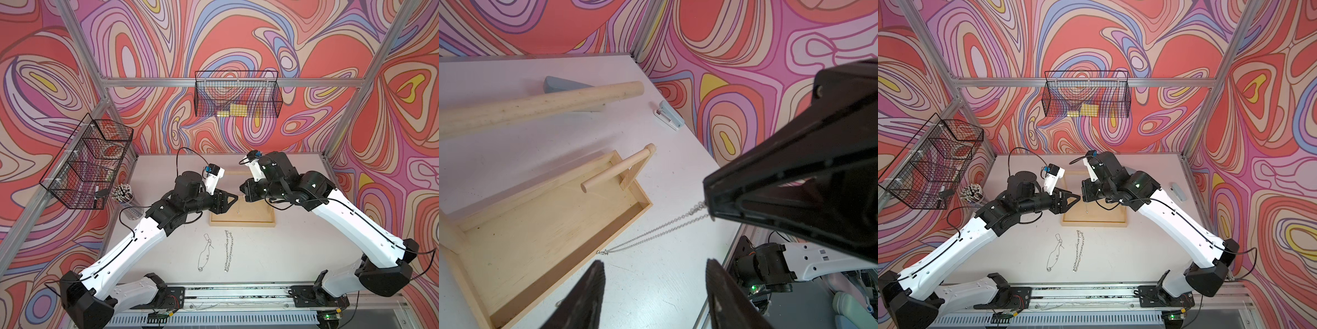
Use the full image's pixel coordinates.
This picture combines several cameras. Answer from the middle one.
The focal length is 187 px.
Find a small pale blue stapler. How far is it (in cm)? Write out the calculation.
Location: (668, 114)
Edges: (659, 105), (680, 128)
Apparent span = sqrt((680 - 659)^2 + (128 - 105)^2) = 31 px
Actual span ≈ 10.1 cm
Distance = focal length * actual span / apparent span = 187 * 10.1 / 31 = 60.9 cm
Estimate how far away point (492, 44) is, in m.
0.445
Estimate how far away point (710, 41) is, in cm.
61.4
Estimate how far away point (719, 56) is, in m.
0.612
